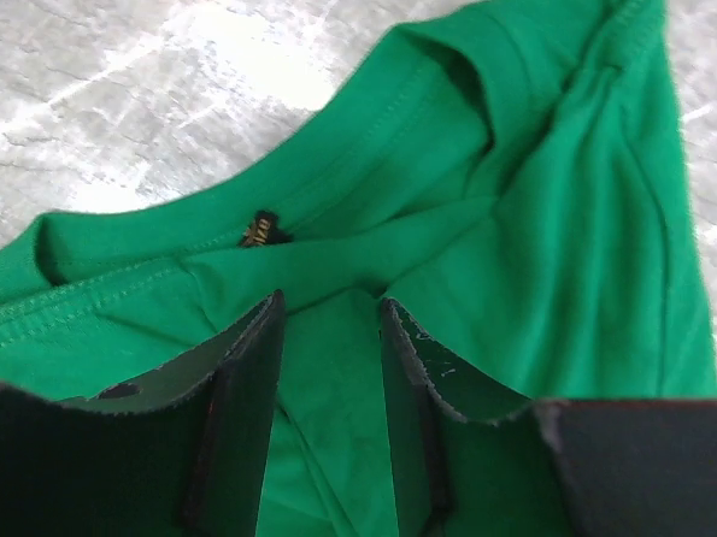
1. hand right of the bright green knit cloth t-shirt at (489, 178)? (yes/no)
no
2. For the bright green knit cloth t-shirt at (489, 178), the stationary target, which direction must the small dark label at (262, 232) be moved horizontally in the image?
right
